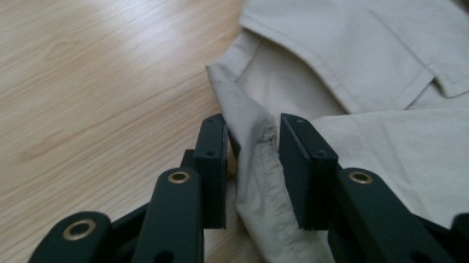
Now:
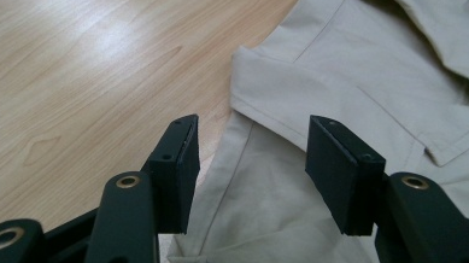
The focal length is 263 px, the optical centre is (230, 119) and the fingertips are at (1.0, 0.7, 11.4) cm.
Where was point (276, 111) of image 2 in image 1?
[282, 26]
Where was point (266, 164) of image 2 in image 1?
[265, 80]
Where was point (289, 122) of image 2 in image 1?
[293, 34]
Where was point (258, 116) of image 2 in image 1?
[263, 30]
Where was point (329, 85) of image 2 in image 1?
[339, 3]
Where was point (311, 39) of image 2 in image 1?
out of view
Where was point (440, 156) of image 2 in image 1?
[451, 87]
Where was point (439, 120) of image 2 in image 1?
[456, 55]
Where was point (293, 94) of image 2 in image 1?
[301, 12]
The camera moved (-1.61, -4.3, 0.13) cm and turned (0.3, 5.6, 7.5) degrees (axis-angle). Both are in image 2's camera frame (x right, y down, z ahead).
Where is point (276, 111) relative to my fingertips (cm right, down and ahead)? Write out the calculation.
Match in image 1: (282, 26)
Lens distortion: small
Without the rotation = (282, 26) rotated by (-0.3, -5.6, -7.5) degrees = (243, 24)
Parallax in y = 24 - 111 = -87 px
Pixels from centre = 24 - 119 = -95 px
Depth = (focal length * move down - pixels from centre * move ahead) / parallax = (263 * (-4.3) - (-95) * 0.13) / (-87) = (-1130.9 - (-12.35)) / (-87) = -1118.55 / (-87) = 12.9 cm
Right of the camera = (x - centre x) * depth / focal length = (276 - 230) * 12.9 / 263 = 2.3 cm
Down from the camera = (y - centre y) * depth / focal length = (111 - 119) * 12.9 / 263 = -0.4 cm
Offset = (right, down, depth) - fingertips = (2.3, -0.4, 12.9) - (1.0, 0.7, 11.4) = (1.3, -1.1, 1.5) cm
Would the fingertips close on that exact spot? no
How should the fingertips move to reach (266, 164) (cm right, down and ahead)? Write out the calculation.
Match in image 1: (265, 80)
Lens distortion: small
Without the rotation = (265, 80) rotated by (-0.3, -5.6, -7.5) degrees = (234, 79)
Parallax in y = 79 - 164 = -85 px
Pixels from centre = 79 - 119 = -40 px
Depth = (focal length * move down - pixels from centre * move ahead) / parallax = (263 * (-4.3) - (-40) * 0.13) / (-85) = (-1130.9 - (-5.2)) / (-85) = -1125.7 / (-85) = 13.2 cm
Right of the camera = (x - centre x) * depth / focal length = (266 - 230) * 13.2 / 263 = 1.8 cm
Down from the camera = (y - centre y) * depth / focal length = (164 - 119) * 13.2 / 263 = 2.3 cm
Offset = (right, down, depth) - fingertips = (1.8, 2.3, 13.2) - (1.0, 0.7, 11.4) = (0.8, 1.6, 1.8) cm
Would the fingertips close on that exact spot? no
